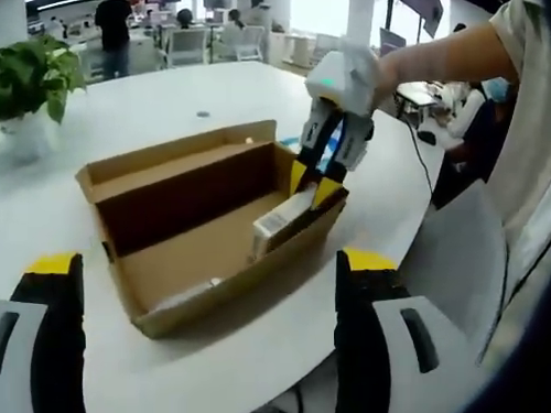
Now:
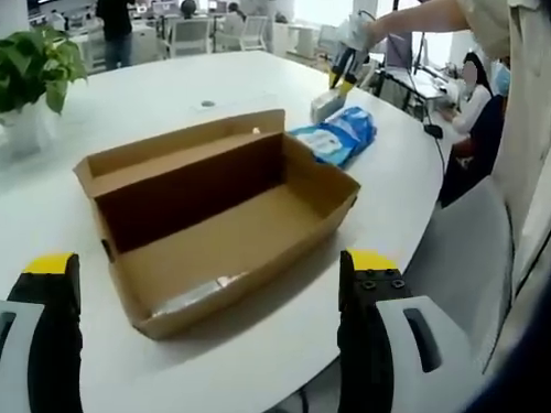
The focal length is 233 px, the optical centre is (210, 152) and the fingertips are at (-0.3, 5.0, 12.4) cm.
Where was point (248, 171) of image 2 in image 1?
[241, 178]
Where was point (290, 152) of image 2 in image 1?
[281, 161]
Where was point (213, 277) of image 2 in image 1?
[208, 277]
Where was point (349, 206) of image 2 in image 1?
[338, 211]
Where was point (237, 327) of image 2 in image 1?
[232, 325]
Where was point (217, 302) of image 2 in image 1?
[212, 298]
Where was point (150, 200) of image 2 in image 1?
[149, 205]
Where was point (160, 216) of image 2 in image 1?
[158, 220]
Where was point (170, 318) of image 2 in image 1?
[167, 313]
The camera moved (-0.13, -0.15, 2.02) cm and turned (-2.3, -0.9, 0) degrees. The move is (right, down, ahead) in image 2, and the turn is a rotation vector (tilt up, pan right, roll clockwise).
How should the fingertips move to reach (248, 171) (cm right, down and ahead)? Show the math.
In image 1: (241, 178)
Lens distortion: small
Corrected for the turn = (241, 178) rotated by (2.3, 0.9, 0) degrees = (245, 169)
Parallax in x = 245 - 248 = -3 px, too small to triangulate
Depth ≈ 34.5 cm
Right of the camera = (x - centre x) × depth / focal length = (248 - 210) × 34.5 / 233 = 5.6 cm
Down from the camera = (y - centre y) × depth / focal length = (171 - 152) × 34.5 / 233 = 2.8 cm
Offset = (right, down, depth) - fingertips = (5.6, 2.8, 34.5) - (-0.3, 5.0, 12.4) = (5.9, -2.2, 22.1) cm
If I closed now, would that point be between the fingertips? no
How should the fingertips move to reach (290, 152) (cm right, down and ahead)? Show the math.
In image 1: (281, 161)
Lens distortion: small
Corrected for the turn = (281, 161) rotated by (2.3, 0.9, 0) degrees = (285, 152)
Parallax in x = 285 - 290 = -5 px, too small to triangulate
Depth ≈ 34.8 cm
Right of the camera ≈ 12.5 cm
Down from the camera ≈ 0.0 cm
Offset = (right, down, depth) - fingertips = (12.5, 0.0, 34.8) - (-0.3, 5.0, 12.4) = (12.8, -5.0, 22.4) cm
If I closed now, would that point be between the fingertips? no
